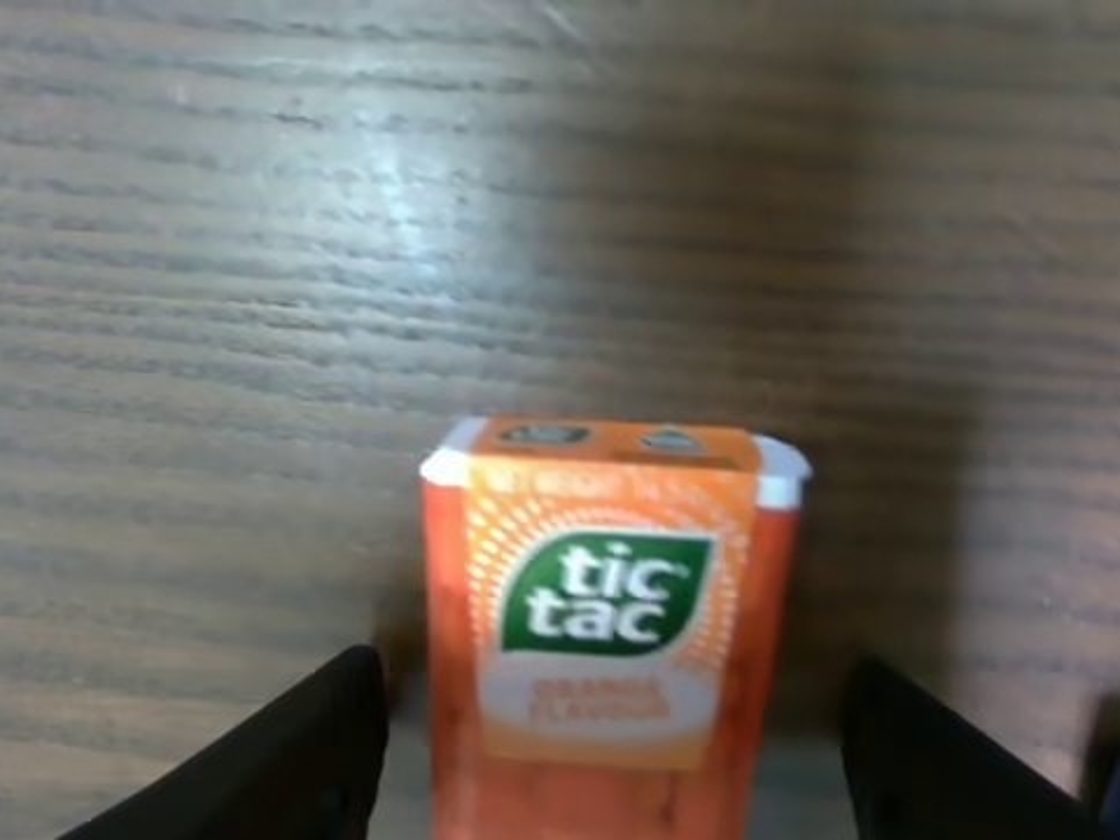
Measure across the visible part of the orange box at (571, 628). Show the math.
True size ≈ 3.5 cm
Edge pixels: (430, 628), (778, 628)
Apparent size = 778 − 430 = 348 px
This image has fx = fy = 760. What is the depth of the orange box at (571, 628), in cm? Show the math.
Depth = focal length × true size / apparent size = 760 × 3.5 / 348 = 7.6 cm
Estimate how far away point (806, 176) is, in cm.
8.0
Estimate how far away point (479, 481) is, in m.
0.072
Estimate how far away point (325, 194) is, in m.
0.081
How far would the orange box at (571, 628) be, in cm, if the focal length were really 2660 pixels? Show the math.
Depth = focal length × true size / apparent size = 2660 × 3.5 / 348 = 26.8 cm
